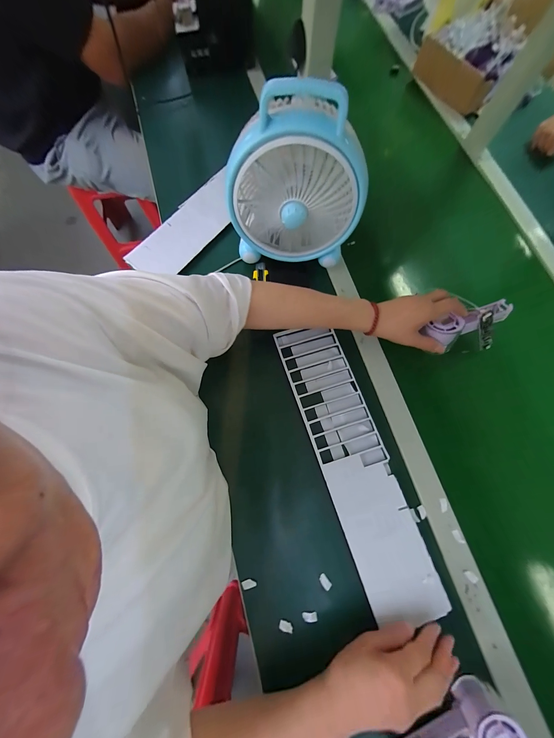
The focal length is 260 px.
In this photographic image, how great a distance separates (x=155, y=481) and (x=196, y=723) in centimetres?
32.2

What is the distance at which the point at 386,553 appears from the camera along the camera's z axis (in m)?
0.375

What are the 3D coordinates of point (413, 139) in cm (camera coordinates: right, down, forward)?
(42.3, -71.0, 79.0)

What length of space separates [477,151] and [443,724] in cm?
104.9

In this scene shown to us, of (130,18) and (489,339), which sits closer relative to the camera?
(489,339)

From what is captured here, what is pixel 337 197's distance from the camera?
374 millimetres

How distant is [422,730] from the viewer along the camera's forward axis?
0.320 meters

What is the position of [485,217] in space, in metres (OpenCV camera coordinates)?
(0.616, -0.448, 0.755)

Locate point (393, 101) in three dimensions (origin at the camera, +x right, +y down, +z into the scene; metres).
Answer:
(0.352, -0.808, 0.772)

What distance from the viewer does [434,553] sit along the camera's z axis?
0.378 m

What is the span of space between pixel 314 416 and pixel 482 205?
0.829 meters

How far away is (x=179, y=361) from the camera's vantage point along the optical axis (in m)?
0.327

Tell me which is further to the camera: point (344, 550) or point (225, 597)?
point (225, 597)

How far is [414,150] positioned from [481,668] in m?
1.195

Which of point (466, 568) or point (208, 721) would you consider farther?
point (466, 568)

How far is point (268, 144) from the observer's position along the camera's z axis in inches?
12.28

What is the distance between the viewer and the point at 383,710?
27.6 centimetres

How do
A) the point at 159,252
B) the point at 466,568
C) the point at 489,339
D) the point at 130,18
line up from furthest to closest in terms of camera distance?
the point at 130,18 → the point at 159,252 → the point at 489,339 → the point at 466,568

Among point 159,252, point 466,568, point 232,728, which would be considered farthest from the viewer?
point 159,252

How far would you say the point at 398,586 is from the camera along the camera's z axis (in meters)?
0.360

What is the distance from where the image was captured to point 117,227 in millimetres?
1386

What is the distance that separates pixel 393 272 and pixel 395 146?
39.9 cm

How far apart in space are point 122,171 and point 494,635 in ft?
4.653
